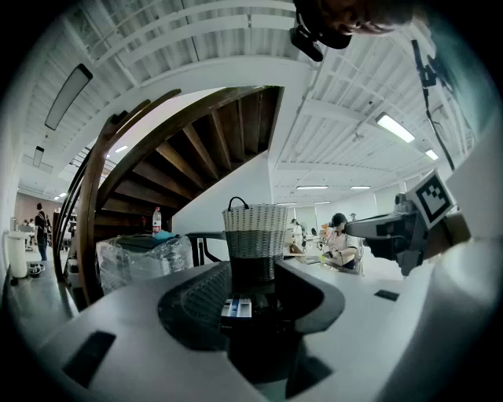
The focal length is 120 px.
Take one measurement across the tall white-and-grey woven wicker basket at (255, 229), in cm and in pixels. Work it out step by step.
Physical span ~ 33.2 cm
Edges: (226, 238), (283, 244)
Span in the image = sqrt((283 - 226)**2 + (244 - 238)**2) = 57 px
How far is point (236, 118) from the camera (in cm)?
114.4
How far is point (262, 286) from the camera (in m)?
0.526
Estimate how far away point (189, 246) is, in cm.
90.7
